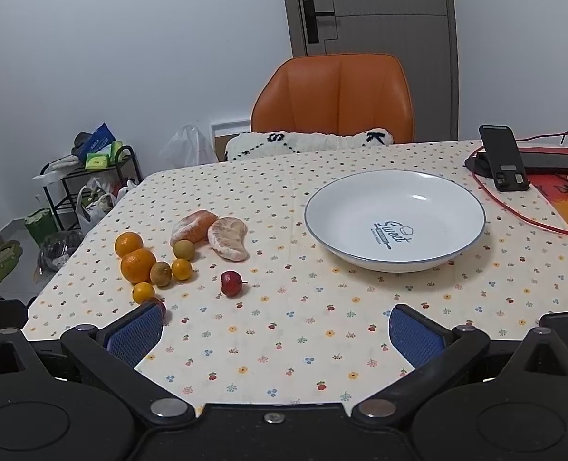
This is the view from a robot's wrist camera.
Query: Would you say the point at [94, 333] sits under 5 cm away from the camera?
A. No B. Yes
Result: A
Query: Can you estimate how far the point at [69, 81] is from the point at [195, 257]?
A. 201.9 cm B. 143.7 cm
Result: A
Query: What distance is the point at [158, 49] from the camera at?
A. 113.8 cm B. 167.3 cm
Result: B
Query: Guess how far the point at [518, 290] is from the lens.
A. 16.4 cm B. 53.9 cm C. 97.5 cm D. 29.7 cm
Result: D
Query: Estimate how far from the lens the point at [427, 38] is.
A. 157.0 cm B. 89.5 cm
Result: A
